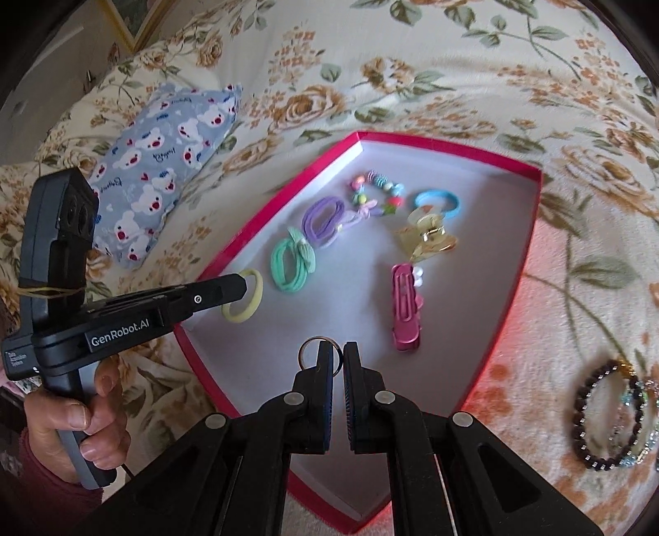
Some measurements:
- Could you estimate how far point (392, 192) is from the camera? No need to be exact. Say it as you would aloud.
- two hundred fifteen millimetres
- Checking: how far is point (243, 406) from my camera right now? No need to be exact. Say it as you would aloud.
- one hundred fifty-seven millimetres
- Point (261, 254) and point (152, 204): which is further from the camera?
- point (152, 204)
